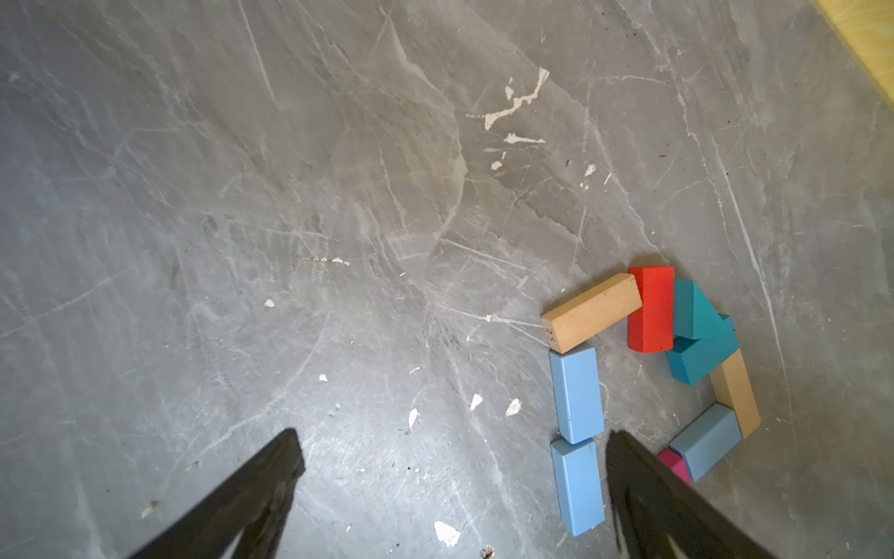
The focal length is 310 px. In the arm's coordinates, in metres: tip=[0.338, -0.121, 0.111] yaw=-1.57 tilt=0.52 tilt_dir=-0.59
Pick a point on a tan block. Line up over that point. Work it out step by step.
Tan block: pixel (592, 312)
Where the gripper would land: (397, 354)
Offset right in the picture ≈ 0.133 m
Offset up in the picture ≈ 0.020 m
Picture right, in the arm's axes = (cos(yaw), sin(yaw)) = (cos(-1.57), sin(-1.57)) = (0.001, -1.000)
Picture up, in the arm's axes = (-sin(yaw), cos(yaw)) = (1.000, 0.001)
Move = offset right · picture right + offset up · picture up = 0.133 · (0.001, -1.000) + 0.020 · (1.000, 0.001) = (0.020, -0.133) m
Goal = tip + move = (0.338, -0.121) + (0.020, -0.133) = (0.358, -0.254) m
Length of the move = √(0.020² + (-0.133)²) = 0.134 m
Lined up before the move (within 0.02 m)? 0.134 ≥ 0.02, so no
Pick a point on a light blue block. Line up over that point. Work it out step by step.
Light blue block: pixel (706, 445)
Where the gripper would land: (397, 354)
Offset right in the picture ≈ 0.251 m
Offset up in the picture ≈ -0.089 m
Picture right, in the arm's axes = (cos(yaw), sin(yaw)) = (cos(-1.57), sin(-1.57)) = (0.001, -1.000)
Picture up, in the arm's axes = (-sin(yaw), cos(yaw)) = (1.000, 0.001)
Move = offset right · picture right + offset up · picture up = 0.251 · (0.001, -1.000) + (-0.089) · (1.000, 0.001) = (-0.089, -0.251) m
Goal = tip + move = (0.338, -0.121) + (-0.089, -0.251) = (0.249, -0.372) m
Length of the move = √((-0.089)² + (-0.251)²) = 0.266 m
Lined up before the move (within 0.02 m)? 0.266 ≥ 0.02, so no
